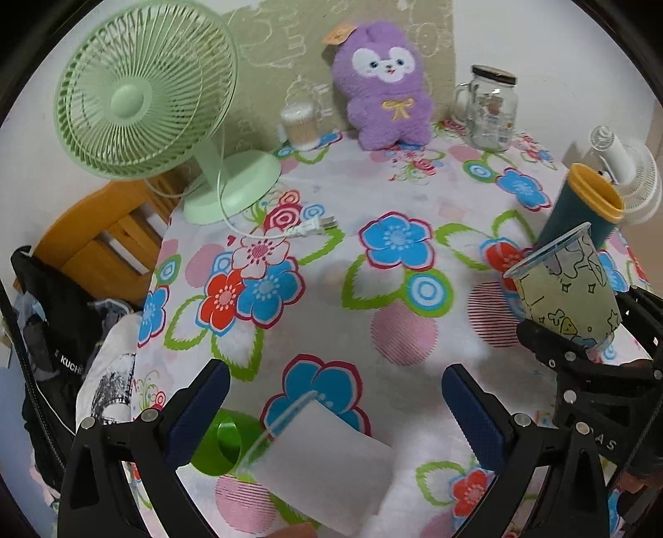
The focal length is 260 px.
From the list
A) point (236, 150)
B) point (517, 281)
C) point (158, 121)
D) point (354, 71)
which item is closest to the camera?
point (517, 281)

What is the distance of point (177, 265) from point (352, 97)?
346mm

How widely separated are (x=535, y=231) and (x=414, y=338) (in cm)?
20.3

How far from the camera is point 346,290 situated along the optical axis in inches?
9.04

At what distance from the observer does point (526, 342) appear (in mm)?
126

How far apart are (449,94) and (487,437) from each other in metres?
0.537

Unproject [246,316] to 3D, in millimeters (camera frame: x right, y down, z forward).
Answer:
(-84, 27, 235)

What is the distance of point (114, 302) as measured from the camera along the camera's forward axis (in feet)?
1.907

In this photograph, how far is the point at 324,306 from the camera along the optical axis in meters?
0.225

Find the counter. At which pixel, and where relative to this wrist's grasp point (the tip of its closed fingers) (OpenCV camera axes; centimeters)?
(373, 187), offset (5.0, -16.3, 16.9)

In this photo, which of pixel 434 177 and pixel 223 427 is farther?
pixel 434 177

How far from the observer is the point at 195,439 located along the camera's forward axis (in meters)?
0.070

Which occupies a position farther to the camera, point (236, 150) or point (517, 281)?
point (236, 150)

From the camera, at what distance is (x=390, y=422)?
166 mm

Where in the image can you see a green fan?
[140,91]

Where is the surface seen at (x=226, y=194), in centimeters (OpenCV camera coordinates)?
(-15.2, -13.3, 31.9)

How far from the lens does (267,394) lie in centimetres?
19.3

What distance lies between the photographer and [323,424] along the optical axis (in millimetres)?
123

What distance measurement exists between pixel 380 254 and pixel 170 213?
43.2 centimetres
